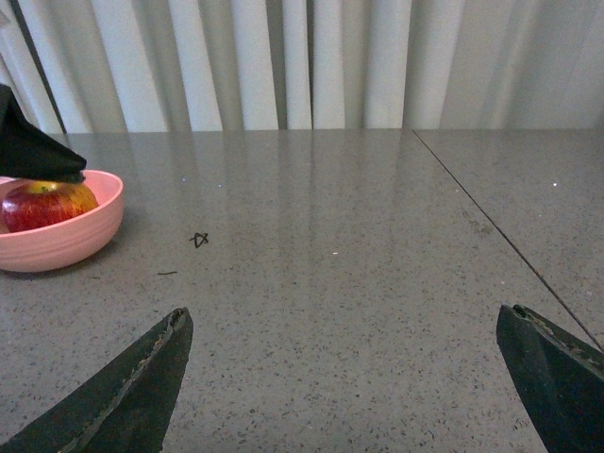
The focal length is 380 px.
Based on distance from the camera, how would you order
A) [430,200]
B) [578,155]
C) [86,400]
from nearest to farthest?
[86,400] → [430,200] → [578,155]

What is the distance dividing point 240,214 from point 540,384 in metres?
0.37

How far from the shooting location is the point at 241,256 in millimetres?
351

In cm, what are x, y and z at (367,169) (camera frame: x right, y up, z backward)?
(9.4, 8.9, -54.1)

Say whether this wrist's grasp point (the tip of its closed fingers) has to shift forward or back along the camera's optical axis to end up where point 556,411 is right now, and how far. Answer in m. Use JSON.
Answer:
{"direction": "back", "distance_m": 0.024}

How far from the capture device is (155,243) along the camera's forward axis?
1.221 feet

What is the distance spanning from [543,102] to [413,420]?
0.73 metres

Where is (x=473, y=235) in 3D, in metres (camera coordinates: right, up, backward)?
(0.173, -0.005, -0.379)

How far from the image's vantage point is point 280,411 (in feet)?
0.70

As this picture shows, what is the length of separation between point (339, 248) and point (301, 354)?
0.13 metres

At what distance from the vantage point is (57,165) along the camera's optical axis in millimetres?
310

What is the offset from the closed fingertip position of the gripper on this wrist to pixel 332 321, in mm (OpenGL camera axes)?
(14, -44, -177)

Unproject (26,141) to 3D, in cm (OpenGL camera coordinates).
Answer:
(-21.5, 7.0, -29.1)

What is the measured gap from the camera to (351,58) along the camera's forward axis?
0.69 metres

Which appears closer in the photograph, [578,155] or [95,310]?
[95,310]

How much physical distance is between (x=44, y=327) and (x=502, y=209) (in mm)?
456

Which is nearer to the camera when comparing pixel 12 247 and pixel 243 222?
pixel 12 247

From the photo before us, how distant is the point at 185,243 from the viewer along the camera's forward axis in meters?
0.37

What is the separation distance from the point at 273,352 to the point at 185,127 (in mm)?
612

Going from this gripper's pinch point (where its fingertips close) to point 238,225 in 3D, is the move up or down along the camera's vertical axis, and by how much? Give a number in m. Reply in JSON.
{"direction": "up", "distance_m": 0.029}

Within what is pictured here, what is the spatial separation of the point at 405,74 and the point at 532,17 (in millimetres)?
231

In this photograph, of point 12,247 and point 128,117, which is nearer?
point 12,247

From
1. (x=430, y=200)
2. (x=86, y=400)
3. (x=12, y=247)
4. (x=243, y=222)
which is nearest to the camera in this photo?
(x=86, y=400)

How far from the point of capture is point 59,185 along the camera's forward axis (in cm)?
34.5

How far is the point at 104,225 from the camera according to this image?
0.33 metres

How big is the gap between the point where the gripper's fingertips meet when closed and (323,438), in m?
0.14

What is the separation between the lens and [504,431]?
20.3 cm
